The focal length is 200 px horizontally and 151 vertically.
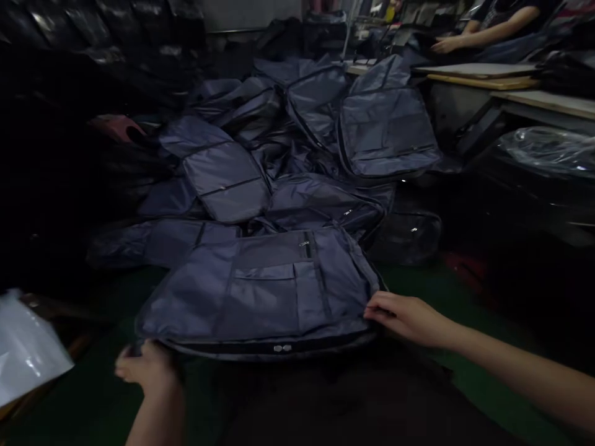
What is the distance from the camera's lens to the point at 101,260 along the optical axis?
914 millimetres

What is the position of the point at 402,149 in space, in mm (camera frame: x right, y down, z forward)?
(411, -382, 781)

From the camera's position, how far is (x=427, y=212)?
3.199ft

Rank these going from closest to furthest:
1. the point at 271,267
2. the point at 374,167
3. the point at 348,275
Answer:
the point at 348,275
the point at 271,267
the point at 374,167

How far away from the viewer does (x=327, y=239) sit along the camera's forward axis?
492 millimetres

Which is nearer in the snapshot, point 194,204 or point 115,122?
point 194,204

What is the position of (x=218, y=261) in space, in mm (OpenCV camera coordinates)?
(-201, 128, 488)

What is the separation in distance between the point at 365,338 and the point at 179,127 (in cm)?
132.9

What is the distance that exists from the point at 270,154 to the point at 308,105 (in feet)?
1.064

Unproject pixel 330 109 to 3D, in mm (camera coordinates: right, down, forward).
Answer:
(150, -687, 906)

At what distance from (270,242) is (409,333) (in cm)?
36.9

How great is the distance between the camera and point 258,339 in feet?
1.023

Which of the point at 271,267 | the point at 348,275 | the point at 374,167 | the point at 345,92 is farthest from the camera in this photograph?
the point at 345,92

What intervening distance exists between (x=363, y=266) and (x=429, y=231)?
743 mm

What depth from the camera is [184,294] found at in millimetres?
397

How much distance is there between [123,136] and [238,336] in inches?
79.85

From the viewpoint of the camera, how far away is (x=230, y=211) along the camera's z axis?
96.6 centimetres

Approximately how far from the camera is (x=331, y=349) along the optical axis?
297mm

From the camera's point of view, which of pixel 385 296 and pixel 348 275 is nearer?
pixel 385 296

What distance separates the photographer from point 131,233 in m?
1.036

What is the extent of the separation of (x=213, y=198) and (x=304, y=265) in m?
0.725

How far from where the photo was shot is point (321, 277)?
1.358ft

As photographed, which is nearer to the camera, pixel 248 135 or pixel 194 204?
pixel 194 204
